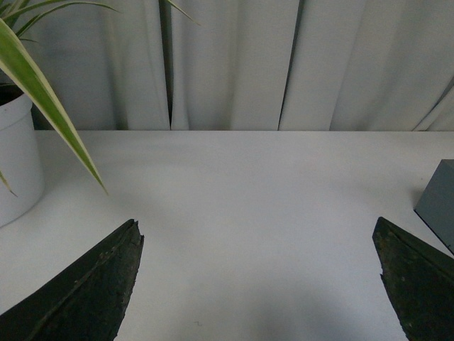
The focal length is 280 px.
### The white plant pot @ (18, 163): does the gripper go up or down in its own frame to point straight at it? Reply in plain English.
You'd move down.

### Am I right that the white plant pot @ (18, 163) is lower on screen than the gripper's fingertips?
No.

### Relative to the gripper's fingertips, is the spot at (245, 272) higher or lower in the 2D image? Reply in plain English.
The spot at (245, 272) is lower in the 2D image.

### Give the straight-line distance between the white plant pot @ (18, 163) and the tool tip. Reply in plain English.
About 315 millimeters straight-line.

